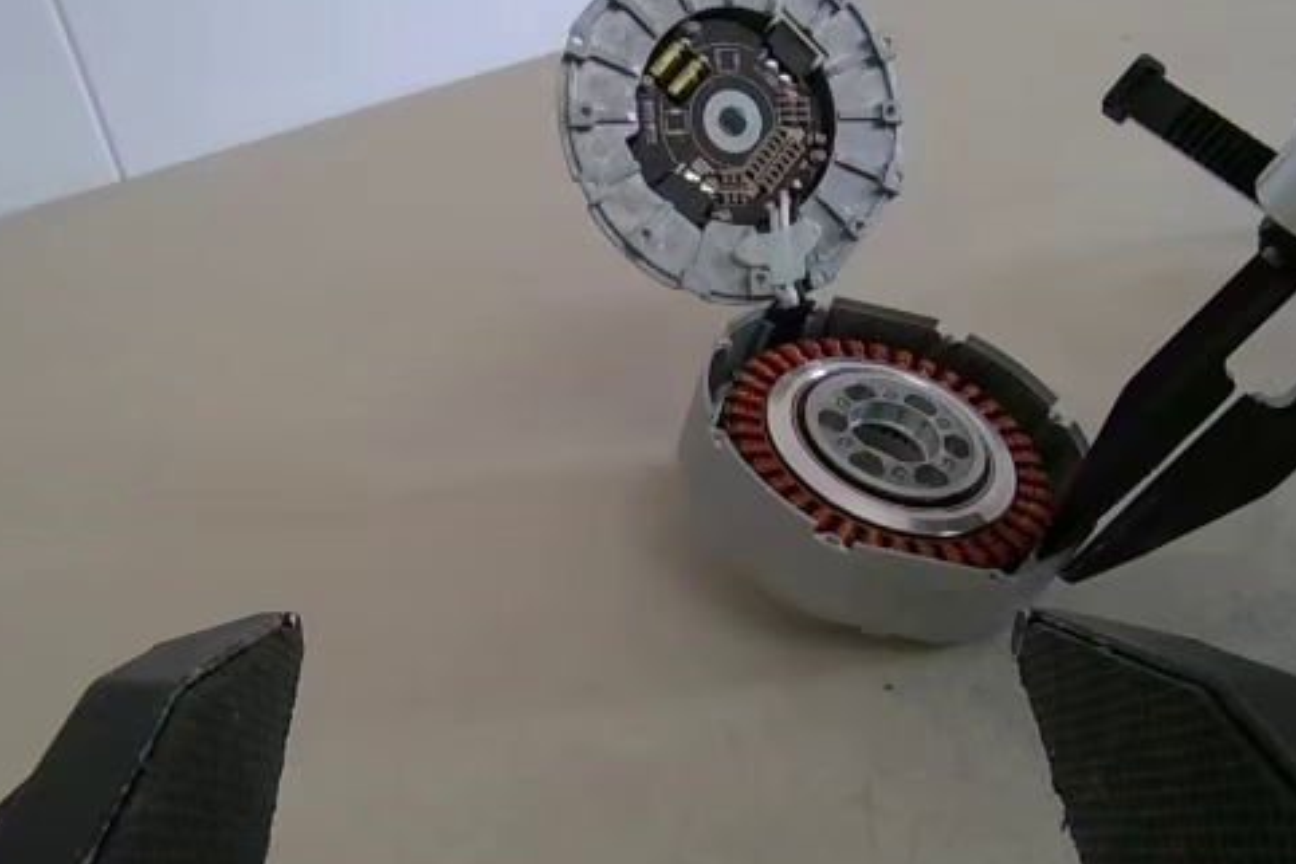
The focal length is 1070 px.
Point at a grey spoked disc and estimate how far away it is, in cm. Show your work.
Position in the image: (728, 92)
Edge pixels: (562, 114), (900, 114)
Apparent span = 900 - 562 = 338 px
Actual span ≈ 7.7 cm
Depth = focal length · actual span / apparent span = 1070 · 7.7 / 338 = 24.4 cm
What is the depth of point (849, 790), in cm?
20.5
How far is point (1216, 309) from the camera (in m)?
0.21
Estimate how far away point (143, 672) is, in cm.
7.9
